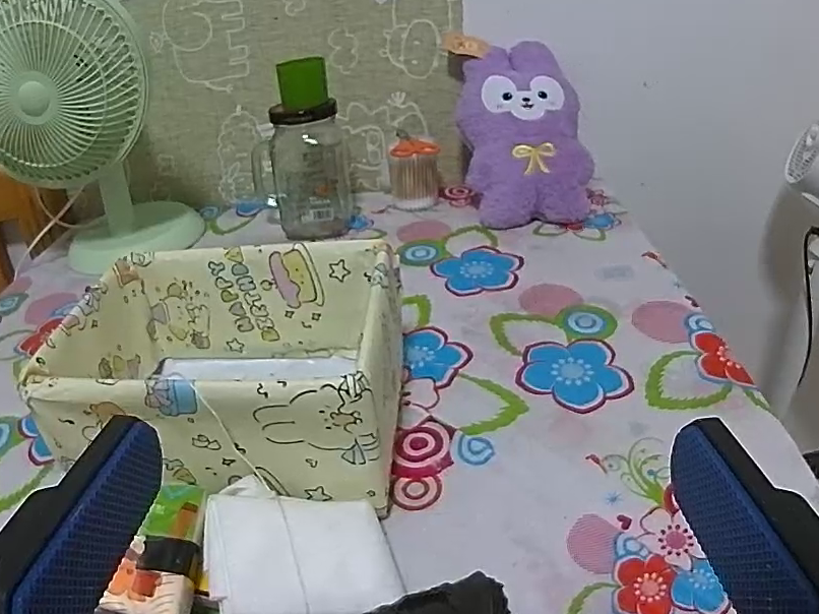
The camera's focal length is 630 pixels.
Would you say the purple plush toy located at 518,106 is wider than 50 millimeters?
yep
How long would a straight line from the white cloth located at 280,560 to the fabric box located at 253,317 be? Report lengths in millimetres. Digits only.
204
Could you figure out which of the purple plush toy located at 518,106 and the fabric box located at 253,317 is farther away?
purple plush toy
